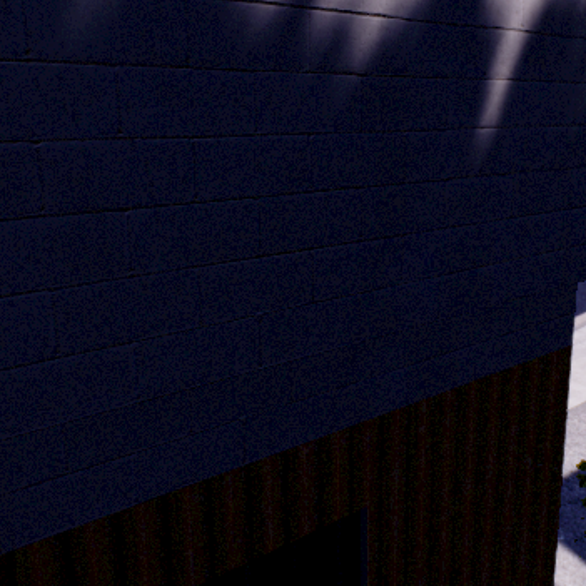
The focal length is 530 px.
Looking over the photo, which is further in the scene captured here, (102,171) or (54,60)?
(102,171)

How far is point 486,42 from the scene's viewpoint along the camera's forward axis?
6.64 feet

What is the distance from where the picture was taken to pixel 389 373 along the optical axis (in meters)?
2.56

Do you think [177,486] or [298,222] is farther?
[177,486]

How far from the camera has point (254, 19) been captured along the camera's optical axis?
1.60m

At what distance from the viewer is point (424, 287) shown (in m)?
2.25

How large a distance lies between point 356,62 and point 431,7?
41 cm

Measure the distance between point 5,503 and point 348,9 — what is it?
1.98m

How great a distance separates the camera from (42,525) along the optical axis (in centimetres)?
204

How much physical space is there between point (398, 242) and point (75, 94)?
1.26m

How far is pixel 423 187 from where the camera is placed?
2.09 meters

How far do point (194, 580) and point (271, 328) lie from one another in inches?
43.9

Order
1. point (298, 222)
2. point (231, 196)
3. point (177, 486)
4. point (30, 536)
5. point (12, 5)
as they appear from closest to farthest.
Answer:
point (12, 5) → point (231, 196) → point (298, 222) → point (30, 536) → point (177, 486)

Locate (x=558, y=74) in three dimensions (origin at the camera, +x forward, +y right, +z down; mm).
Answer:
(2256, 1246, -1020)

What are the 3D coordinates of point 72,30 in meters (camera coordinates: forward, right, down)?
(1.42, -0.59, -0.71)

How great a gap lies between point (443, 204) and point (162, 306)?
1180 millimetres

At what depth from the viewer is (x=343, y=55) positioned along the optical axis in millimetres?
1768

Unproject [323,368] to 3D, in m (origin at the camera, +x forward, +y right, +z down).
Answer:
(2.38, 0.14, 0.30)

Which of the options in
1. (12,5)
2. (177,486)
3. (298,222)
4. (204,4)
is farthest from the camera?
(177,486)

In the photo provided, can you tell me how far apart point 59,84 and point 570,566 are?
6.03 m

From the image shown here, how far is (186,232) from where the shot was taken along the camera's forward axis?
173 cm

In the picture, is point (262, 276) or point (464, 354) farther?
point (464, 354)

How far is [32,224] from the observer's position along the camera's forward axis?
5.04ft
